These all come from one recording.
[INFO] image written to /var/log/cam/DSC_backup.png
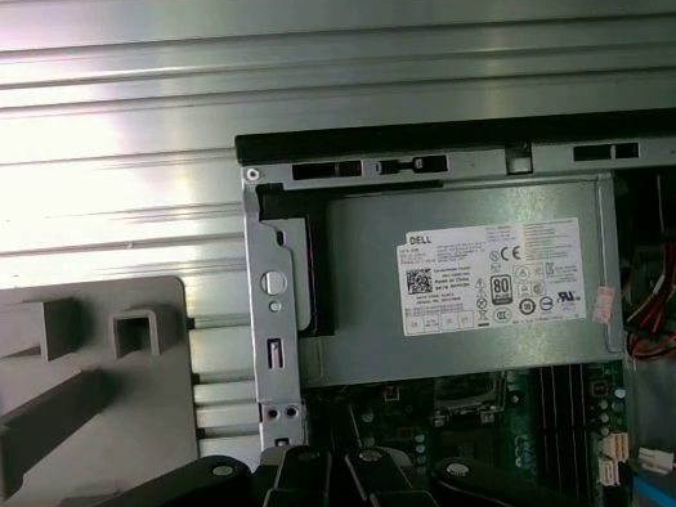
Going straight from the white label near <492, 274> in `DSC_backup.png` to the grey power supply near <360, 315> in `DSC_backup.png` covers 0.057 meters.
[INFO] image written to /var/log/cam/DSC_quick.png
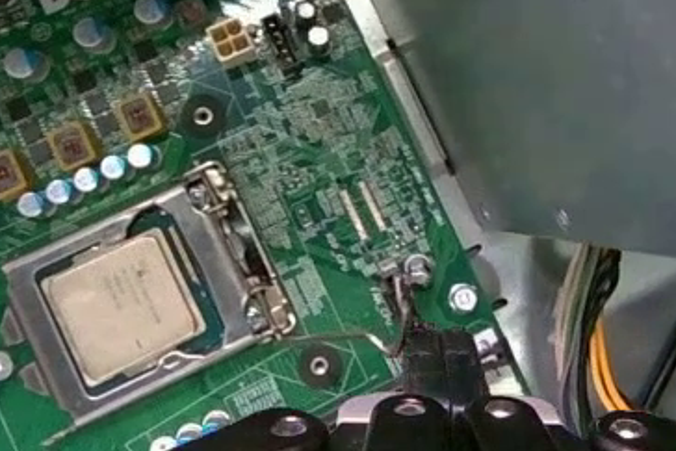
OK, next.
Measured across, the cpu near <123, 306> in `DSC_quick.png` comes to 0.034 meters.
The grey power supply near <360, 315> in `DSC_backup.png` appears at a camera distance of 0.209 meters.
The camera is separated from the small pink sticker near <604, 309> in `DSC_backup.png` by 0.213 meters.
